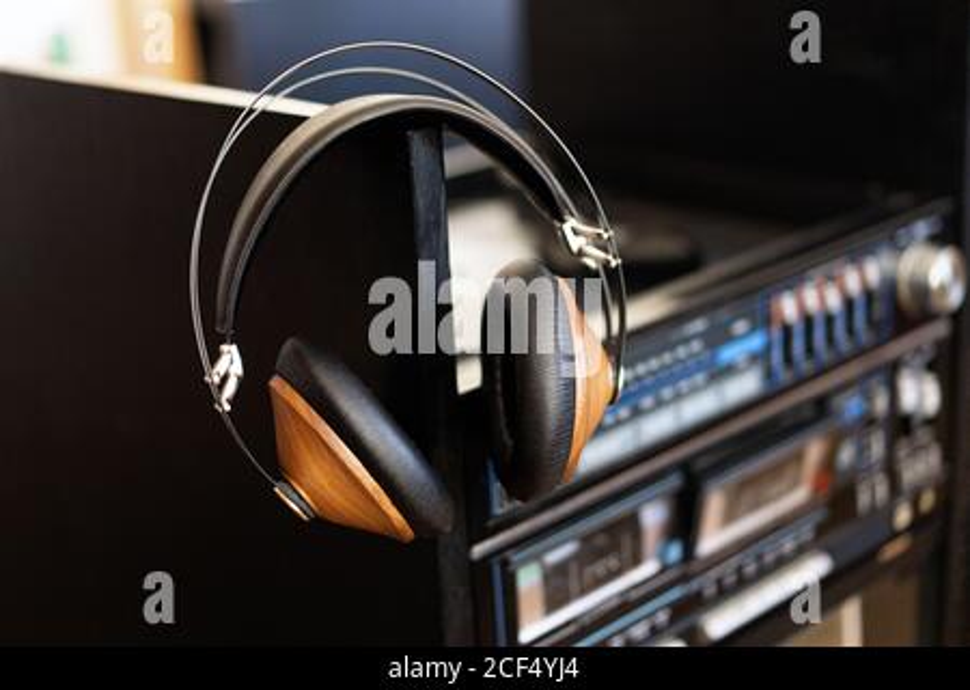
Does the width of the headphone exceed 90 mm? yes
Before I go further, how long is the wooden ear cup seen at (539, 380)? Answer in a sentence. In real life, the wooden ear cup seen at (539, 380) is about 97 mm long.
